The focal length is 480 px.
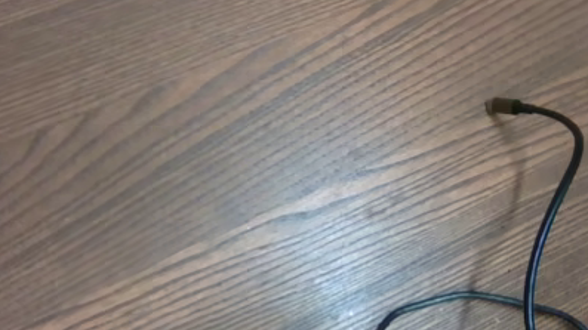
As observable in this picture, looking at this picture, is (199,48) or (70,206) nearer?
(70,206)

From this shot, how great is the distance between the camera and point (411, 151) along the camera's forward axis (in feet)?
1.123

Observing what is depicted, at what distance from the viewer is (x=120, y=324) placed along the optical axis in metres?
0.304

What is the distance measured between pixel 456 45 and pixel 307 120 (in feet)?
0.441

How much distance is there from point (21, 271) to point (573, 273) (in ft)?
1.198

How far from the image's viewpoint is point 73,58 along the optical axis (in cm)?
36.9

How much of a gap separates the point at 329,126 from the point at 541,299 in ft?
0.622

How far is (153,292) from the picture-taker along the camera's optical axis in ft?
1.019

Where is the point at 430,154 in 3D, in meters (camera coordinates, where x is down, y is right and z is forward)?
(-0.007, 0.099, 0.342)

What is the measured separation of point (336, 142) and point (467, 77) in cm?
11.5

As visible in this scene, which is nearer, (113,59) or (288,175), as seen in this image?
(288,175)

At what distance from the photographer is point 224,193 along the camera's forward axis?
0.332 metres

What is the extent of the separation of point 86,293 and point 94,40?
0.183 meters

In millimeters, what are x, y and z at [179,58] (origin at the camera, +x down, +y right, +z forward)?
(-77, -82, 368)

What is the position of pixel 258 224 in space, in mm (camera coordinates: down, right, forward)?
(40, -23, 325)

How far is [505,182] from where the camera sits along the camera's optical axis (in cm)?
33.4

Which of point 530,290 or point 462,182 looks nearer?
point 530,290

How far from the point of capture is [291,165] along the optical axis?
0.339 m

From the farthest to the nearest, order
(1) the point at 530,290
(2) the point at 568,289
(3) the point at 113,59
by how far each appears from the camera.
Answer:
1. (3) the point at 113,59
2. (2) the point at 568,289
3. (1) the point at 530,290

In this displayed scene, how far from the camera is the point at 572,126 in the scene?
347 mm

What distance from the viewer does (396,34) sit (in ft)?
1.233

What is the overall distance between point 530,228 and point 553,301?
52 millimetres

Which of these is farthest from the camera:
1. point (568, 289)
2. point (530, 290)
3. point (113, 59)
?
point (113, 59)
